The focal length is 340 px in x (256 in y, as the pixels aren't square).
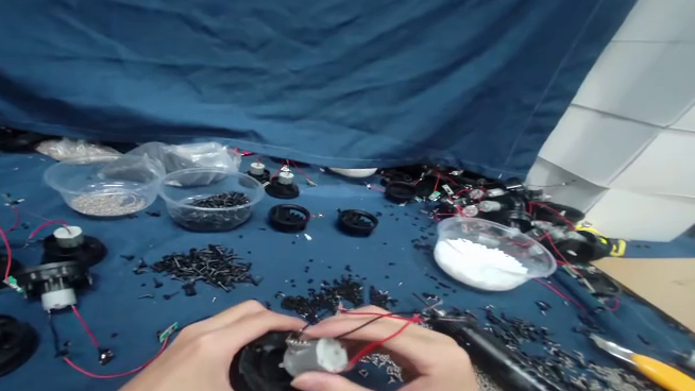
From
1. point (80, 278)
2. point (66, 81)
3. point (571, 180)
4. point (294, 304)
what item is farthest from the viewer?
point (571, 180)

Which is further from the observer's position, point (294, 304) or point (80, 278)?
point (294, 304)

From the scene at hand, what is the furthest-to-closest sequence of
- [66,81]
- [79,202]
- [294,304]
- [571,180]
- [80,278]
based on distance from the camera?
[571,180]
[66,81]
[79,202]
[294,304]
[80,278]

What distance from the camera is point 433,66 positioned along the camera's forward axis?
0.577 meters

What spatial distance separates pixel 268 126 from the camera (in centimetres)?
55.7

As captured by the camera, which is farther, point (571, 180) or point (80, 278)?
point (571, 180)

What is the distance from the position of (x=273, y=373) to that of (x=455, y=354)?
11.4cm

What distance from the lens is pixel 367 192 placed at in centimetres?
65.2

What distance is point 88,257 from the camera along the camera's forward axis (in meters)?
0.314

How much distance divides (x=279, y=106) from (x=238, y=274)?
14.65 inches

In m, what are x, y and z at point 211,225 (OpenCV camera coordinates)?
(-0.170, 0.050, 0.400)

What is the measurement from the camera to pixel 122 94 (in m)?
0.476

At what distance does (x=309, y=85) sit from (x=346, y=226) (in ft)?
1.007

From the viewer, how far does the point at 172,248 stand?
1.220ft

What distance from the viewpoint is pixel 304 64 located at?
1.743 feet

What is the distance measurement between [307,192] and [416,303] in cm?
30.4

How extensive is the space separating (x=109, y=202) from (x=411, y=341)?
43.4 cm

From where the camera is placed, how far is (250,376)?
0.203 m

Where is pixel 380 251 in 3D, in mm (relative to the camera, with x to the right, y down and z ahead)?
(42, 102, 476)

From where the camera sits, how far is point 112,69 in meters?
0.461

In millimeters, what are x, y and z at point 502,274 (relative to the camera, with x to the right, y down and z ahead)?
(183, 129, 447)

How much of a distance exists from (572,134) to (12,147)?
944mm

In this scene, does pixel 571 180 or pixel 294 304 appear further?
pixel 571 180
